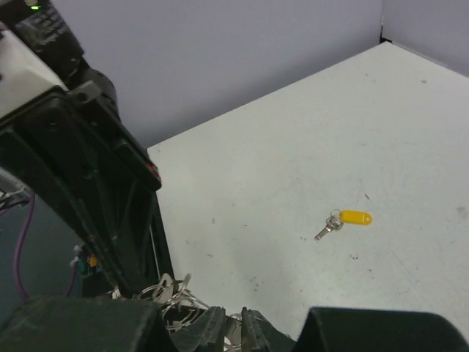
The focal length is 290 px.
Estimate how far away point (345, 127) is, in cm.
58.8
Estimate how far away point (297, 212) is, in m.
0.48
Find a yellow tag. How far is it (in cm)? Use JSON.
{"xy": [349, 216], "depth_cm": 45.1}
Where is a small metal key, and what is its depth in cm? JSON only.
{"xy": [334, 224], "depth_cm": 45.3}
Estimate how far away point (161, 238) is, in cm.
52.2
